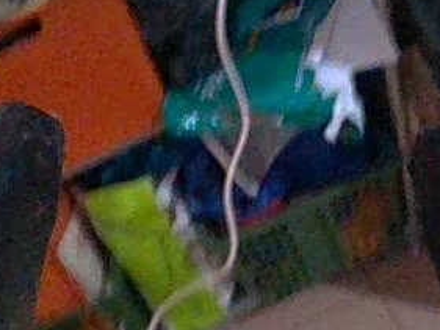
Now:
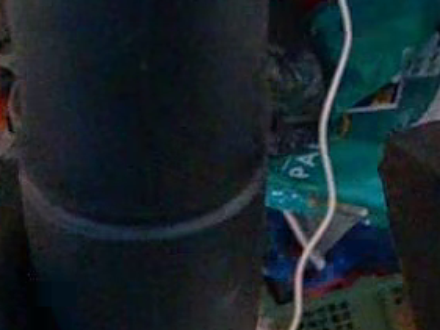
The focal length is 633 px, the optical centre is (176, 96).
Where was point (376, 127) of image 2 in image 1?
[282, 36]
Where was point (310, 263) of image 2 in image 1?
[241, 188]
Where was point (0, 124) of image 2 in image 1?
out of view
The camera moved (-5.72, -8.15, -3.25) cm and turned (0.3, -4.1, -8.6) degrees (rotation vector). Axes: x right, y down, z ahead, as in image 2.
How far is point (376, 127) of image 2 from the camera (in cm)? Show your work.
Same point in image 1: (282, 36)
Lens distortion: small
Corrected for the turn = (282, 36) rotated by (-0.3, 4.1, 8.6) degrees = (337, 59)
Shift in y = 59 - 127 = -68 px
Pixels from centre = 59 - 96 = -37 px
Depth = (focal length · move down - pixels from centre · move ahead) / shift = (633 · (-8.15) - (-37) · (-3.25)) / (-68) = (-5158.95 - 120.25) / (-68) = -5279.2 / (-68) = 77.6 cm
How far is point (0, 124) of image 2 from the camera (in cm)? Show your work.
Same point in image 1: out of view, so can't triangulate
Depth ≈ 76.8 cm
